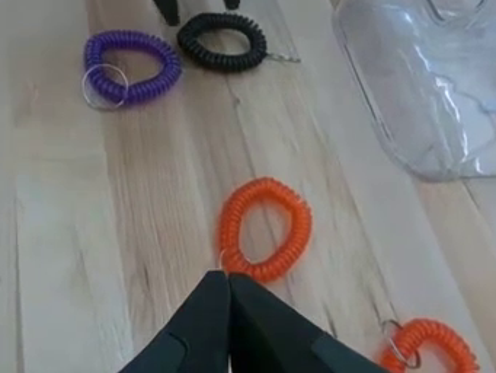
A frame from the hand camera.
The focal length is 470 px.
### Suppose something hits the black coil on the side opposite the purple keychain. Does the black coil move left or right in the image?
left

### Rotate the picture 90 degrees clockwise. Does the purple keychain end up below or above the black coil?
above

